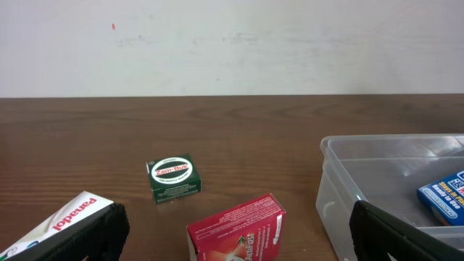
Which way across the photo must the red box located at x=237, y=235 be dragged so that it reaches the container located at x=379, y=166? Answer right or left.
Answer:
Right
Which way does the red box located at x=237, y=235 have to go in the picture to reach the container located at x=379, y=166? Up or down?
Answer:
Up
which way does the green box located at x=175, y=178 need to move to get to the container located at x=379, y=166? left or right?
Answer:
Right
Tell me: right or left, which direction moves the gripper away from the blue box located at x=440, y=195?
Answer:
Left
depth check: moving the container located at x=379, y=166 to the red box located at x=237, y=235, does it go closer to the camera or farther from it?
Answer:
Closer
